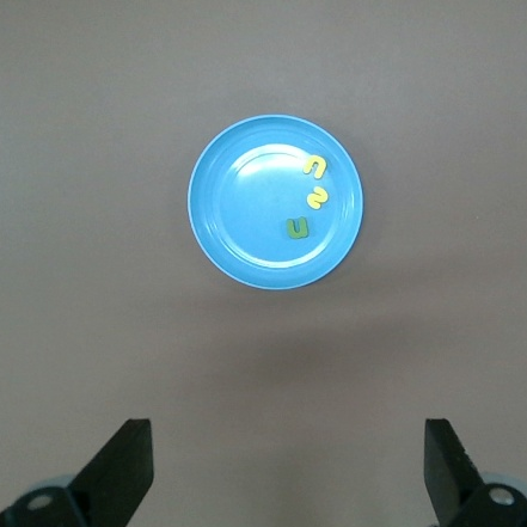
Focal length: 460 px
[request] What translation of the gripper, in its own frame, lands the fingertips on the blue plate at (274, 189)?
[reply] 4.3 centimetres left; 10.4 centimetres up; 38.6 centimetres forward.
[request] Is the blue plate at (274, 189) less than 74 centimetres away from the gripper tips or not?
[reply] Yes.
